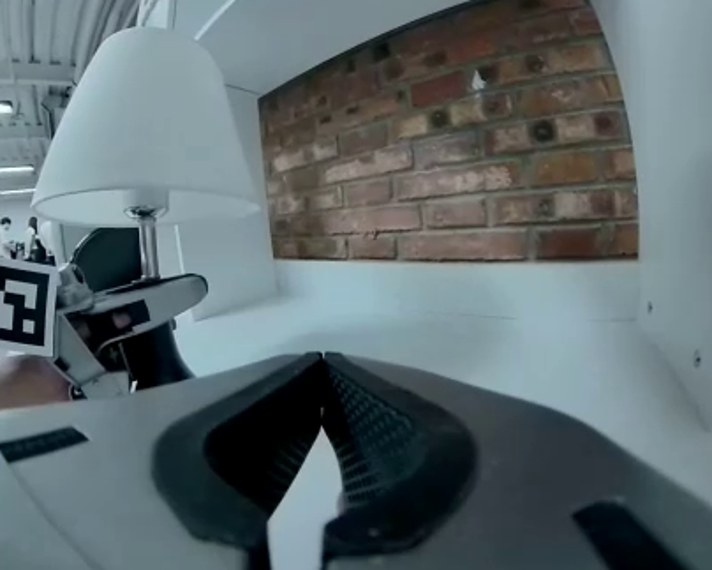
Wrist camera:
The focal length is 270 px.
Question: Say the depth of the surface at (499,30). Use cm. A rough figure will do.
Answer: That's 30 cm.

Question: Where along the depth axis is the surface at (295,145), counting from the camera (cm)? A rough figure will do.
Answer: About 60 cm.

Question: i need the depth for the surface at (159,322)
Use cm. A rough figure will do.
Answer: Roughly 18 cm from the viewpoint.

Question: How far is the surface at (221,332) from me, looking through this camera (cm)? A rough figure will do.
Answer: The camera is 44 cm from the surface at (221,332).

